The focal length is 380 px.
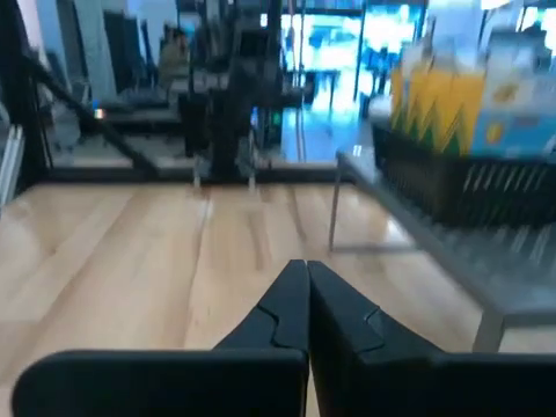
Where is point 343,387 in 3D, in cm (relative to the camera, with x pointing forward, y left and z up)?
(6.6, -1.2, -3.2)

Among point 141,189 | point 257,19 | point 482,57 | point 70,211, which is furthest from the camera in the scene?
point 141,189

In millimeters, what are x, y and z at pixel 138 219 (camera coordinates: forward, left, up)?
(577, 215, -17)

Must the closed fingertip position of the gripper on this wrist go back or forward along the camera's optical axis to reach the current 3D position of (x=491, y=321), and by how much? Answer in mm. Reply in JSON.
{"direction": "forward", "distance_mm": 71}

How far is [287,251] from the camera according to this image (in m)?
0.497

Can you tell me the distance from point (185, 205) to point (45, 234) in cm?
21.1

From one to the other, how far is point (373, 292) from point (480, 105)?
0.811 feet

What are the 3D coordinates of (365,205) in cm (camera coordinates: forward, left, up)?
(66.6, -15.4, 0.5)

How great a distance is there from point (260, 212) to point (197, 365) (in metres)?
0.582

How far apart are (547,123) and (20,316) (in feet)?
1.535

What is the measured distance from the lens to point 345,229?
0.565 meters

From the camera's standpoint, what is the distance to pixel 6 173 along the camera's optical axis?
639 mm

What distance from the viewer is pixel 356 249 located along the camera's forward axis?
510 millimetres

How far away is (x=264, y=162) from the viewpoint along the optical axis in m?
0.793

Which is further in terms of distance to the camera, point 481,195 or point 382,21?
point 382,21

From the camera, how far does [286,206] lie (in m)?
0.649

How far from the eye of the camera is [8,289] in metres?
0.400

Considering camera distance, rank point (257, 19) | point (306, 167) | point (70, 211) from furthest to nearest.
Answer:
point (306, 167) > point (70, 211) > point (257, 19)

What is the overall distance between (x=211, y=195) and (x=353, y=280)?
0.343 m

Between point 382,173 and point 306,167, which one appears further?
point 306,167

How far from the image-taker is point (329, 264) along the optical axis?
0.469 metres

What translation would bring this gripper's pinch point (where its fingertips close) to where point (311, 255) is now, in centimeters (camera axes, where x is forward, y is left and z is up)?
(38.0, -3.3, -4.2)

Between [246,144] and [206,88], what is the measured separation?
246 millimetres

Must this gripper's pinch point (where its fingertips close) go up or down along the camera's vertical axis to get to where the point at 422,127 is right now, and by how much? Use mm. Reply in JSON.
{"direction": "up", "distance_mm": 78}

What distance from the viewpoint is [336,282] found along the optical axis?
8.8cm

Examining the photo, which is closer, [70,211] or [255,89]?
[255,89]

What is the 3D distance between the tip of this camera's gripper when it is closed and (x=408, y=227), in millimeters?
178
